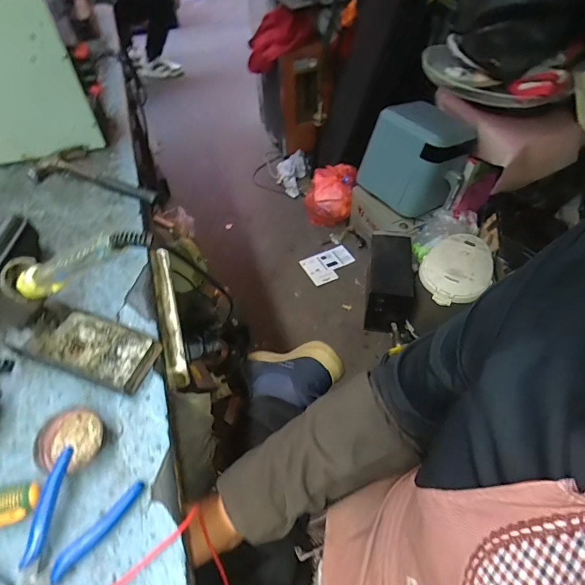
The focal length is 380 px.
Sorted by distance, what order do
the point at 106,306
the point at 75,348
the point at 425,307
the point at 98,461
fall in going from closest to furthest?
the point at 98,461 → the point at 75,348 → the point at 106,306 → the point at 425,307

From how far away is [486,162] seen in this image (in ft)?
4.536

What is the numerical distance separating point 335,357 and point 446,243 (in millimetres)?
798

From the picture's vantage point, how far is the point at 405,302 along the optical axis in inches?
50.21

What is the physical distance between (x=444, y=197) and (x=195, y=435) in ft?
4.012

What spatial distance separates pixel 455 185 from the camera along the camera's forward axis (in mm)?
1419

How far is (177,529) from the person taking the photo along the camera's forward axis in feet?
1.107

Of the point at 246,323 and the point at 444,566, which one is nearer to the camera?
the point at 444,566

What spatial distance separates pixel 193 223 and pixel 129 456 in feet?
5.052

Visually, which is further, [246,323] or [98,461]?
[246,323]

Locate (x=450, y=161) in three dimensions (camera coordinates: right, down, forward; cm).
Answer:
(57.7, -47.7, 139.1)

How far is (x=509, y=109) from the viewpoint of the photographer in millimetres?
1342

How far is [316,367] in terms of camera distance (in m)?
0.678

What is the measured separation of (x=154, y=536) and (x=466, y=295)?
3.446 feet

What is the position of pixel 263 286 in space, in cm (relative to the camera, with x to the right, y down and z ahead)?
(-12.0, -2.3, 156.5)

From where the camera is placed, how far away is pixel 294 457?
1.357 feet

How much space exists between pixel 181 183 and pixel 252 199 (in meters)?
0.375

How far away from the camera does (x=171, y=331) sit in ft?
1.658

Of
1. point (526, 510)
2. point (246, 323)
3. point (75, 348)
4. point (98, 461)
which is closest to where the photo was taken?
point (526, 510)

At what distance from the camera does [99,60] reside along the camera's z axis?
3.211 ft

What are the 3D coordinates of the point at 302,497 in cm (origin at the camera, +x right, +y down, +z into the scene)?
(1.0, 22.0, 40.9)

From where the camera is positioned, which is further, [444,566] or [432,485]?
[432,485]

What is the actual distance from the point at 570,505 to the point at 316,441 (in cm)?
26.0
